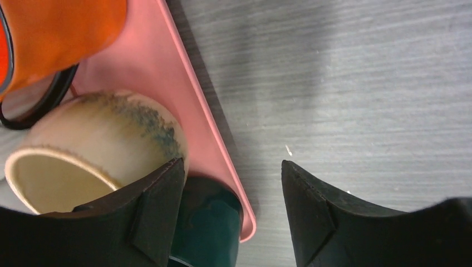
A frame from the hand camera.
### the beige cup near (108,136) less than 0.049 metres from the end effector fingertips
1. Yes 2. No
2.

